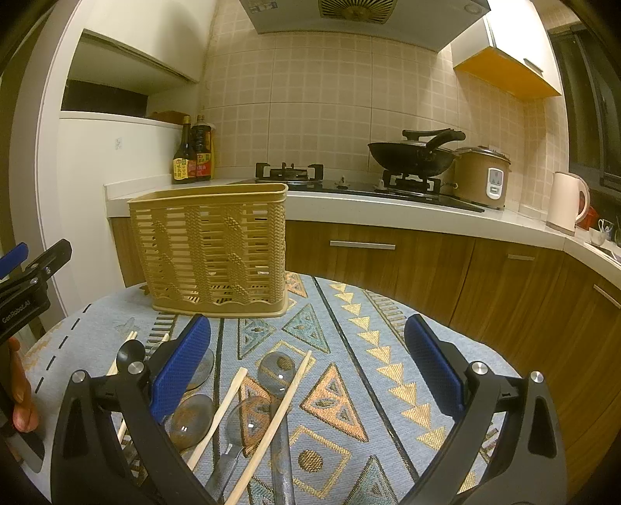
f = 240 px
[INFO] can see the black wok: Yep.
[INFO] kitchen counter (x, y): x=388, y=214
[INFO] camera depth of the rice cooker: 730 millimetres.
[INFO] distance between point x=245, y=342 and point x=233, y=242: 104 millimetres.
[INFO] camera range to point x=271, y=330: 253 millimetres.
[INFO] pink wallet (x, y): Not in frame.
